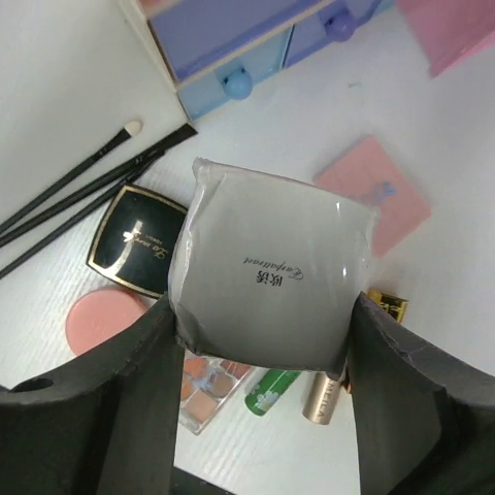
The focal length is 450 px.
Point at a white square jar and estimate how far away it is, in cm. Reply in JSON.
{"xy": [275, 268], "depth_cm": 12.4}
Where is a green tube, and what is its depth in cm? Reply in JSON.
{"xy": [275, 387], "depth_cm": 30.9}
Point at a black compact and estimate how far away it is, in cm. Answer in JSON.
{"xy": [136, 240], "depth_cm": 29.6}
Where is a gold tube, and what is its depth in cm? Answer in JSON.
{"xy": [324, 397], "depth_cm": 31.0}
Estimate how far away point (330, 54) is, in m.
0.318
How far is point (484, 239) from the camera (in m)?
0.330
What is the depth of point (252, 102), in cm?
31.6
